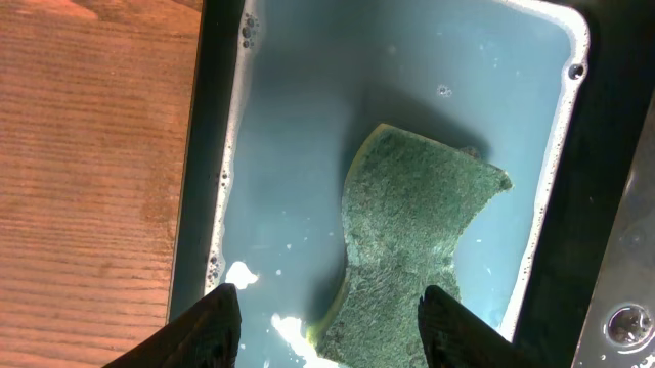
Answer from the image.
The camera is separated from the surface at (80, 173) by 16.1 cm.
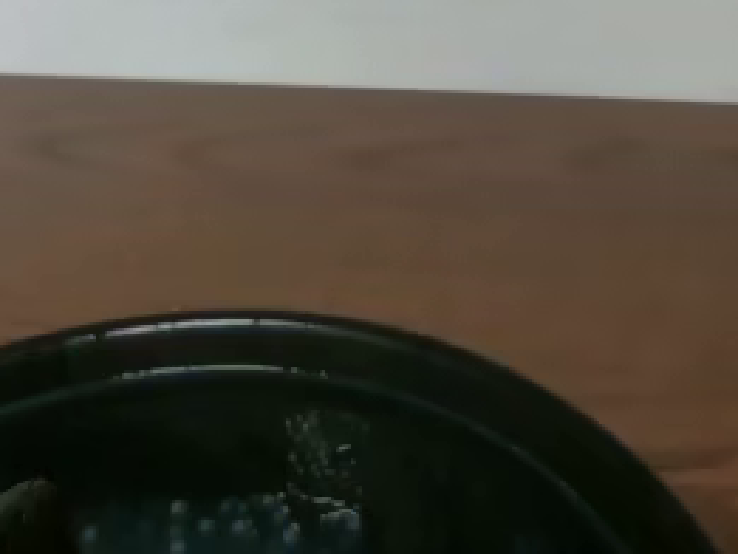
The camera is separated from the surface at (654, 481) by 29.9 cm.
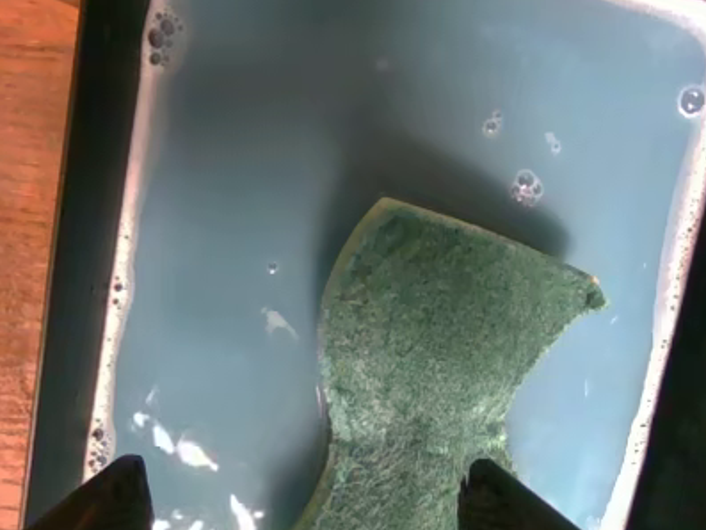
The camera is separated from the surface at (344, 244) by 15.8 cm.
